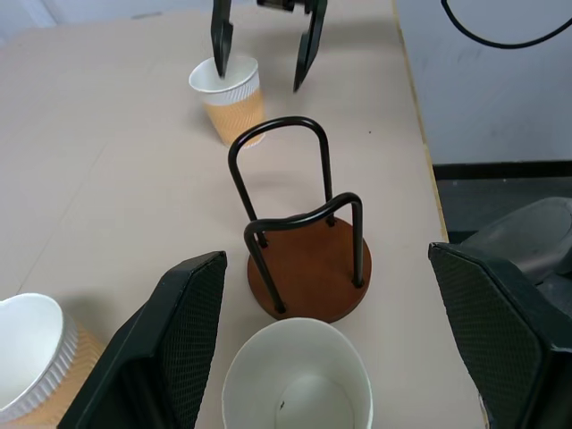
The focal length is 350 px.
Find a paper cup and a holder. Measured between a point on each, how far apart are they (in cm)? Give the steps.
Paper cup: at (297, 375), depth ≈ 23.2 cm
Holder: at (324, 290), depth ≈ 27.5 cm
Gap across the image ≈ 5.3 cm
Depth gap = 27.5 - 23.2 = 4.3 cm
Total distance = sqrt(gap across the image^2 + depth gap^2) = sqrt(5.3^2 + 4.3^2) = 6.8 cm
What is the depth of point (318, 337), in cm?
19.4
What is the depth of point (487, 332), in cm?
7.5
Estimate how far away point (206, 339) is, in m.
0.09
